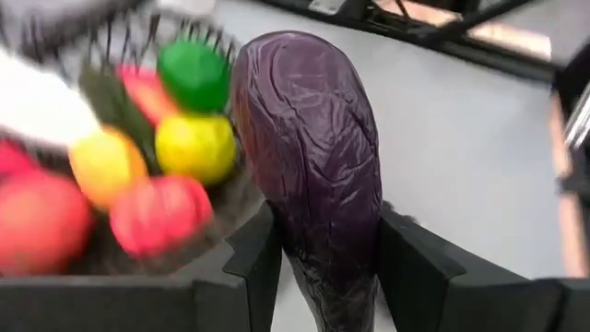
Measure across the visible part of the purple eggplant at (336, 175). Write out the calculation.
Actual size ≈ 3.5 cm
Edge pixels: (267, 200), (379, 161)
Size in the image = √((379 − 267)² + (200 − 161)²) = 119 px
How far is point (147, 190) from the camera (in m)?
0.230
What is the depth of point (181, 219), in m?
0.229
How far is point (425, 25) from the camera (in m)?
0.543
